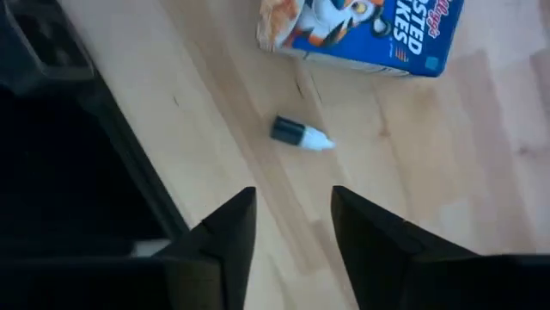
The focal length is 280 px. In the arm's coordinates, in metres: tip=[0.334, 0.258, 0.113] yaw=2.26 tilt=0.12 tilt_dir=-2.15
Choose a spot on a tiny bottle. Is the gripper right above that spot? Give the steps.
Tiny bottle: pixel (300, 134)
Going straight down, the gripper lands at: (293, 146)
Gap right in the image ≈ 0.004 m
Gap up in the image ≈ 0.008 m
Image right, in the arm's axes = (cos(yaw), sin(yaw)) = (cos(2.26), sin(2.26)) = (-0.636, 0.772)
Image up, in the arm's axes = (-sin(yaw), cos(yaw)) = (-0.772, -0.636)
Move = gap right × image right + gap up × image up = 0.004 × (-0.636, 0.772) + 0.008 × (-0.772, -0.636) = (-0.009, -0.002) m
New position = tip + move = (0.334, 0.258) + (-0.009, -0.002) = (0.325, 0.256) m
Distance to move = √((-0.009)² + (-0.002)²) = 0.009 m
Lined up (within 0.02 m)? 0.009 < 0.02, so yes
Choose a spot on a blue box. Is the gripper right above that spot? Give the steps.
Blue box: pixel (361, 31)
Going straight down, the gripper lands at: (293, 146)
Gap right in the image ≈ 0.039 m
Gap up in the image ≈ 0.076 m
Image right, in the arm's axes = (cos(yaw), sin(yaw)) = (cos(2.26), sin(2.26)) = (-0.636, 0.772)
Image up, in the arm's axes = (-sin(yaw), cos(yaw)) = (-0.772, -0.636)
Move = gap right × image right + gap up × image up = 0.039 × (-0.636, 0.772) + 0.076 × (-0.772, -0.636) = (-0.083, -0.018) m
New position = tip + move = (0.334, 0.258) + (-0.083, -0.018) = (0.251, 0.240) m
Distance to move = √((-0.083)² + (-0.018)²) = 0.085 m
Lined up (within 0.02 m)? 0.085 ≥ 0.02, so no
